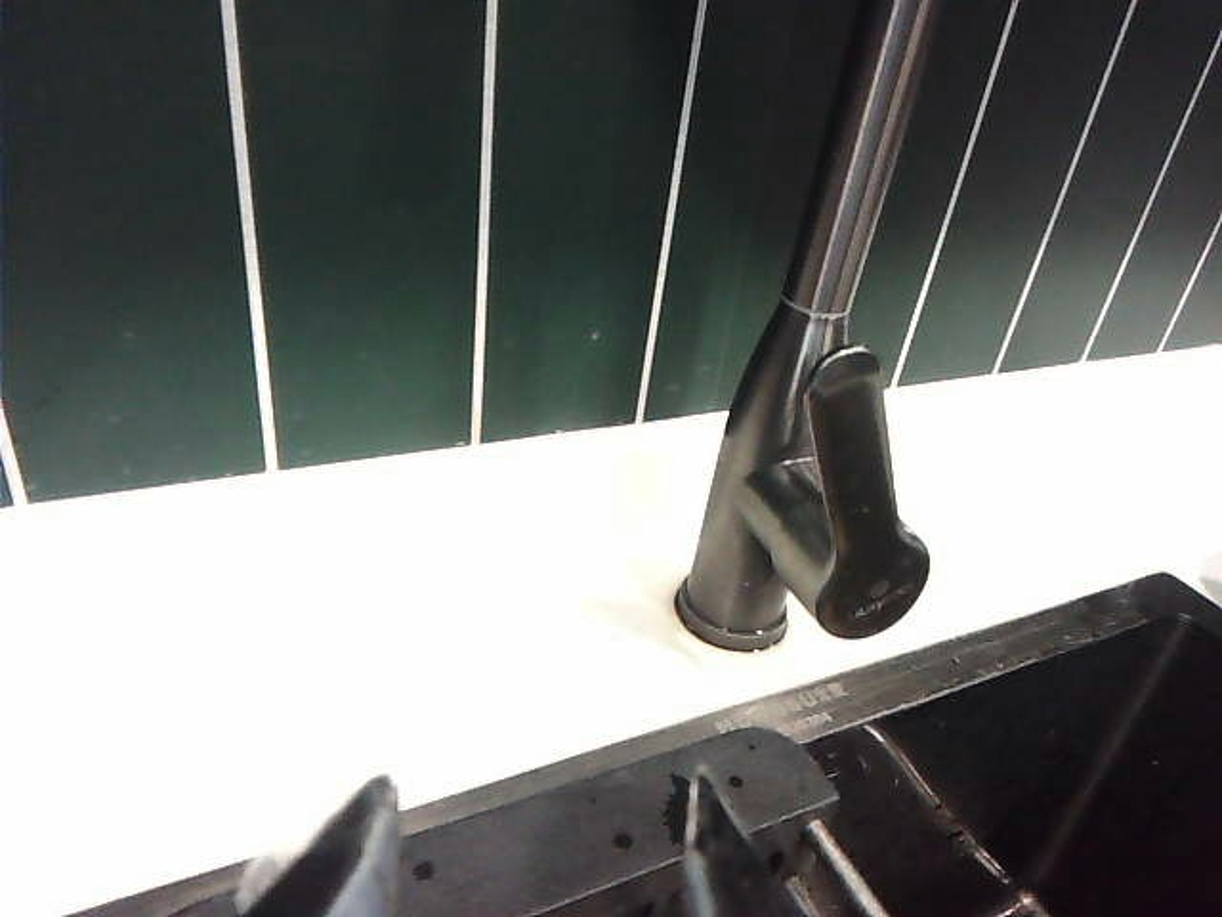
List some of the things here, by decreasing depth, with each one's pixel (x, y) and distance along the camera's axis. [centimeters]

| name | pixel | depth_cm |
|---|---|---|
| black kitchen sink | [1066, 759] | 43.6 |
| black faucet | [800, 499] | 30.3 |

